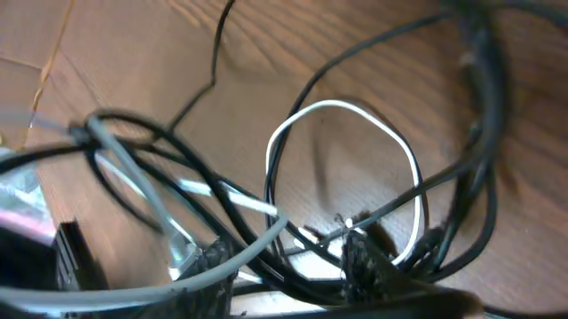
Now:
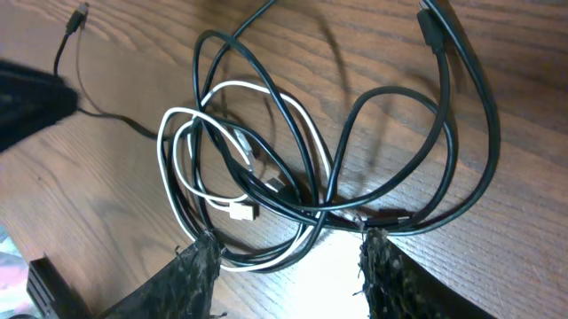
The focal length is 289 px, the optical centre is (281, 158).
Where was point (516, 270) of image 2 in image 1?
out of view
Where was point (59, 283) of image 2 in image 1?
[83, 252]
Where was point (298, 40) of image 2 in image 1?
[426, 75]
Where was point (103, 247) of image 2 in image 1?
[140, 230]
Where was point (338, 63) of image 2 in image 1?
[471, 110]
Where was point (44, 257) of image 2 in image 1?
[74, 221]
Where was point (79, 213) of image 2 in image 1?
[122, 189]
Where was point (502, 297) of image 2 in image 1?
out of view
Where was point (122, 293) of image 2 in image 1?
[150, 282]
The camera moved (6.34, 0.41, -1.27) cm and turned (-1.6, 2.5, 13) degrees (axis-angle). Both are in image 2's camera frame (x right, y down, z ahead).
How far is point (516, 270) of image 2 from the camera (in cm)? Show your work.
Match in image 1: out of view, so can't triangulate
Estimated depth ≈ 15.0 cm
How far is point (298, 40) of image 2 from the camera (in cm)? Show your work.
Match in image 1: (426, 75)
Lens distortion: small
With the camera's turn undone = (426, 75) rotated by (1.6, -2.5, -13) degrees = (389, 39)
Disparity in x = 389 − 298 = 91 px
Pixels from centre = 389 − 281 = 108 px
Depth = (focal length × move right − pixels from centre × move ahead) / disparity = (289 × 6.34 − 108 × (-1.27)) / 91 = (1832.26 − (-137.16)) / 91 = 1969.42 / 91 = 21.6 cm
